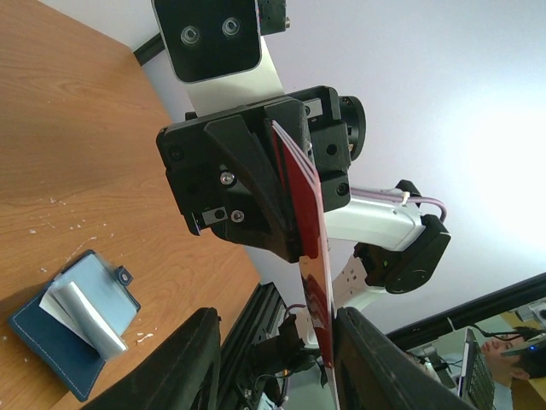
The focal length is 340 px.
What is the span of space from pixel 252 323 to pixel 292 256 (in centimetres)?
66.1

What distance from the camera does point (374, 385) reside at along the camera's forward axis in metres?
0.062

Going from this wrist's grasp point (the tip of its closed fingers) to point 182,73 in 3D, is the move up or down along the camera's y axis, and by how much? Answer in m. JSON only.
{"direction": "up", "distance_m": 0.096}

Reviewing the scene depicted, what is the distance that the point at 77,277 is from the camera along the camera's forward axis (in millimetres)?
381

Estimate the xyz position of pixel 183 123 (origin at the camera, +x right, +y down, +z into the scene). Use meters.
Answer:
(-0.045, -0.043, 0.172)

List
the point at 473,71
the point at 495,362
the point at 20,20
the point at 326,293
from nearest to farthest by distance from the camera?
1. the point at 326,293
2. the point at 20,20
3. the point at 473,71
4. the point at 495,362

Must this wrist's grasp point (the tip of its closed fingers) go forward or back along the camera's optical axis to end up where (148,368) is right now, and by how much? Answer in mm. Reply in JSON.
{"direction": "back", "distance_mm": 34}

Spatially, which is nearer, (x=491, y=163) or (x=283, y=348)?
(x=283, y=348)

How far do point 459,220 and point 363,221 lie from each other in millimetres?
597

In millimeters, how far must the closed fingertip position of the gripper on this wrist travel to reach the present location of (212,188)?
104

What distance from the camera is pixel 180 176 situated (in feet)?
0.574

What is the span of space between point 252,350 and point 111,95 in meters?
0.580

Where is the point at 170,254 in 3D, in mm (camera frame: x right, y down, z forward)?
(-176, 86, 586)

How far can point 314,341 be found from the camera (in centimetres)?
56.1

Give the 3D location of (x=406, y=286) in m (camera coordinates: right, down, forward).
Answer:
(0.178, 0.105, 0.435)

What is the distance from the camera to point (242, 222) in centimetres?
16.8

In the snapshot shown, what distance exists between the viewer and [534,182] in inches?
30.07

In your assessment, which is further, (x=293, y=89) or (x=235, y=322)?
(x=293, y=89)

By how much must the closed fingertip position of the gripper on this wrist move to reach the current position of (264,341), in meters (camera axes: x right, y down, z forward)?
(-0.012, 0.229, 0.554)

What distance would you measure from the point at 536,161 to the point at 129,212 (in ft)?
2.861

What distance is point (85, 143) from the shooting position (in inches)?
20.74

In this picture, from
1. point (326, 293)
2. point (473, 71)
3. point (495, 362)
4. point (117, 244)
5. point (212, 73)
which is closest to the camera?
point (326, 293)

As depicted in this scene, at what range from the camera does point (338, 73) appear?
2.725 ft

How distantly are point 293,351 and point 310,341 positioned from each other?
4.7 centimetres

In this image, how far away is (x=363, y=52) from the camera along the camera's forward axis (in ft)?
2.655

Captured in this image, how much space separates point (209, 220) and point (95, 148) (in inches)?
17.36

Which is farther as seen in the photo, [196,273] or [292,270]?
[292,270]
